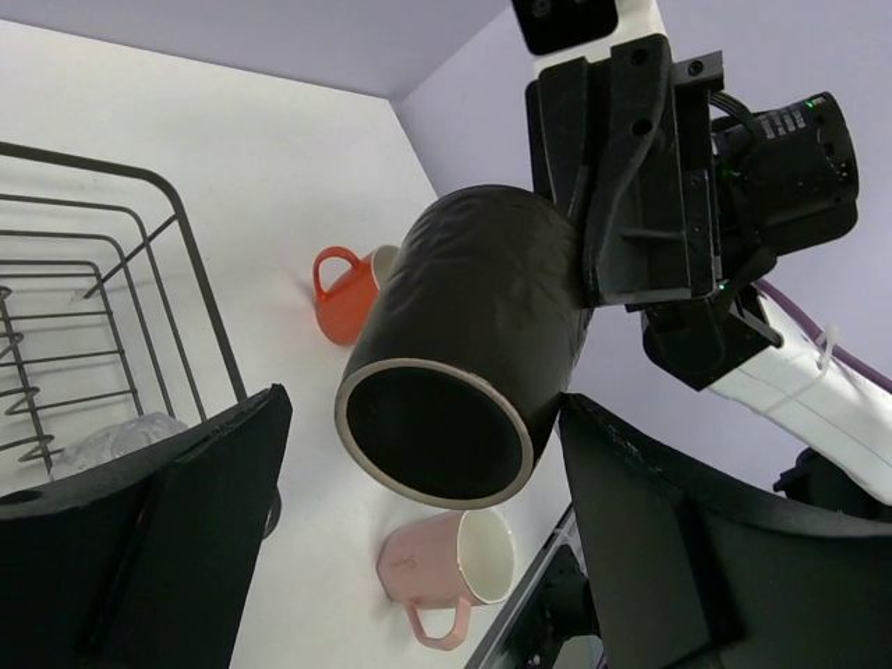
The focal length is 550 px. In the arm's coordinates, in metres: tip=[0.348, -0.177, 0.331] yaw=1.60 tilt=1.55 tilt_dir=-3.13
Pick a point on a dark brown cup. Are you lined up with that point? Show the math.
Dark brown cup: at (456, 375)
Spot straight below the gripper: (422, 402)
Error right in the picture ≈ -0.019 m, ignoring height (the point only appears right of the landing spot because of the viewpoint)
Error up in the picture ≈ -0.014 m, ignoring height (the point only appears above the landing spot because of the viewpoint)
Picture right, in the arm's axes = (cos(yaw), sin(yaw)) = (cos(1.60), sin(1.60)) = (-0.029, 1.000)
Picture up, in the arm's axes = (-sin(yaw), cos(yaw)) = (-1.000, -0.029)
Move = error right · picture right + error up · picture up = -0.019 · (-0.029, 1.000) + (-0.014) · (-1.000, -0.029) = (0.015, -0.019) m
New position = tip + move = (0.348, -0.177) + (0.015, -0.019) = (0.363, -0.196) m
Distance to move = √(0.015² + (-0.019)²) = 0.024 m
Lined up (within 0.02 m)? 0.024 ≥ 0.02, so no
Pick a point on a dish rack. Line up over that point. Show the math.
Dish rack: at (109, 314)
Spot straight below the gripper: (422, 402)
Error right in the picture ≈ -0.040 m
Error up in the picture ≈ 0.183 m
Picture right, in the arm's axes = (cos(yaw), sin(yaw)) = (cos(1.60), sin(1.60)) = (-0.029, 1.000)
Picture up, in the arm's axes = (-sin(yaw), cos(yaw)) = (-1.000, -0.029)
Move = error right · picture right + error up · picture up = -0.040 · (-0.029, 1.000) + 0.183 · (-1.000, -0.029) = (-0.182, -0.045) m
New position = tip + move = (0.348, -0.177) + (-0.182, -0.045) = (0.166, -0.222) m
Distance to move = √((-0.182)² + (-0.045)²) = 0.187 m
Lined up already (within 0.02 m)? 0.187 ≥ 0.02, so no
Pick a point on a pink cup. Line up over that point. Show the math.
Pink cup: at (448, 560)
Spot straight below the gripper: (422, 402)
Error right in the picture ≈ 0.248 m
Error up in the picture ≈ 0.053 m, ignoring height (the point only appears below the landing spot because of the viewpoint)
Picture right, in the arm's axes = (cos(yaw), sin(yaw)) = (cos(1.60), sin(1.60)) = (-0.029, 1.000)
Picture up, in the arm's axes = (-sin(yaw), cos(yaw)) = (-1.000, -0.029)
Move = error right · picture right + error up · picture up = 0.248 · (-0.029, 1.000) + 0.053 · (-1.000, -0.029) = (-0.060, 0.246) m
New position = tip + move = (0.348, -0.177) + (-0.060, 0.246) = (0.288, 0.069) m
Distance to move = √((-0.060)² + 0.246²) = 0.253 m
Lined up already (within 0.02 m)? 0.253 ≥ 0.02, so no
